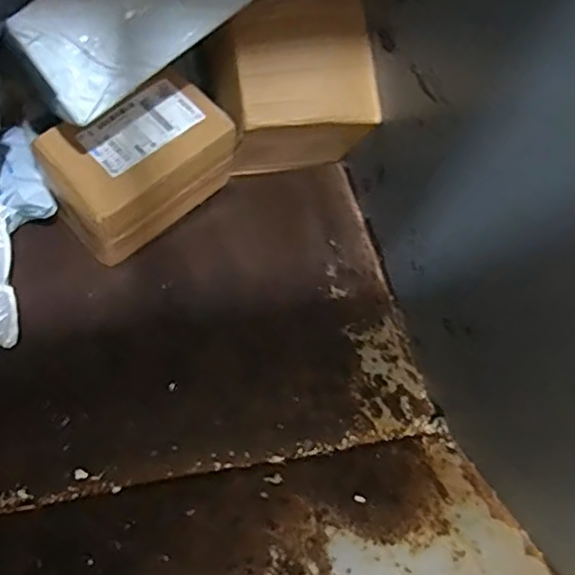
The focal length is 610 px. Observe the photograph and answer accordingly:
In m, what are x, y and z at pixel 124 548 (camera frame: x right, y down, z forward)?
(-0.146, 0.234, 0.516)

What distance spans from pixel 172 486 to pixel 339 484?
16.6 centimetres

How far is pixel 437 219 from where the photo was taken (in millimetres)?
666

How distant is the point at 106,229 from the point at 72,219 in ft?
0.206

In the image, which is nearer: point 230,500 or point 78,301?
point 230,500

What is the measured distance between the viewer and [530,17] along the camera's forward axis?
0.507 metres

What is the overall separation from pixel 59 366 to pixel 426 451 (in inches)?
15.78

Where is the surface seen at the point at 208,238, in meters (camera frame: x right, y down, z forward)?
(-0.100, -0.059, 0.745)

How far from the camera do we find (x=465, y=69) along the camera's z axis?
0.598 m

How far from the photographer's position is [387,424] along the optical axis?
2.216 ft

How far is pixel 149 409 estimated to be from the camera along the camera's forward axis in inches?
24.75

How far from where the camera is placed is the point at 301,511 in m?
0.568

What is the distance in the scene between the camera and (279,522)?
55.7 centimetres

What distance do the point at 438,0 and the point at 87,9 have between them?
0.326 meters

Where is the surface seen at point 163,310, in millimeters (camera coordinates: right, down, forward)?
(-144, 27, 684)

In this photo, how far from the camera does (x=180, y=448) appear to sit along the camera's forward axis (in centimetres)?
61.3

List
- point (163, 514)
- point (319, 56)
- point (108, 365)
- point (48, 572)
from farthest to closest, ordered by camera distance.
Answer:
point (319, 56)
point (108, 365)
point (163, 514)
point (48, 572)

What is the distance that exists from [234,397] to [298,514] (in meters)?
0.144

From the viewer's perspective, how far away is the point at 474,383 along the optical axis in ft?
2.140

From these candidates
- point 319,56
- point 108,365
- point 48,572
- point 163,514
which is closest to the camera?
point 48,572

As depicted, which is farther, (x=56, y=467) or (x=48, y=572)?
(x=56, y=467)

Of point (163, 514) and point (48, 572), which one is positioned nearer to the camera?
point (48, 572)

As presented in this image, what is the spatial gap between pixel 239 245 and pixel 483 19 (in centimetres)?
34.4
